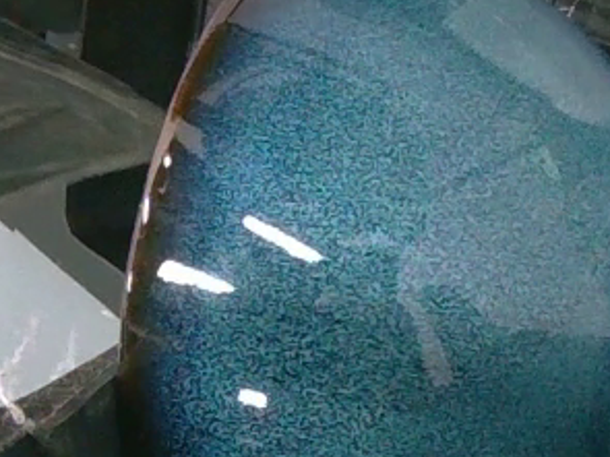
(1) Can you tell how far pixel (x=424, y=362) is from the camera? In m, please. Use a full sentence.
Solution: Pixel (x=424, y=362) is at a depth of 0.110 m.
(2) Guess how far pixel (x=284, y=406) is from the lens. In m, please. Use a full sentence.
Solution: The distance from the camera to pixel (x=284, y=406) is 0.110 m.
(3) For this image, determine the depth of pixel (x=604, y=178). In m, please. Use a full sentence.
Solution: The z-distance from the camera to pixel (x=604, y=178) is 0.117 m.
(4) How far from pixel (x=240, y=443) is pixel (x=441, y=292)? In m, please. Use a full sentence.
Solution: Pixel (x=441, y=292) and pixel (x=240, y=443) sit about 0.030 m from each other.
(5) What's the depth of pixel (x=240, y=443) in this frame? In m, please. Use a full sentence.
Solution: The camera is separated from pixel (x=240, y=443) by 0.111 m.
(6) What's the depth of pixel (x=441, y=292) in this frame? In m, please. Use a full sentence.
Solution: The camera sees pixel (x=441, y=292) at a depth of 0.110 m.
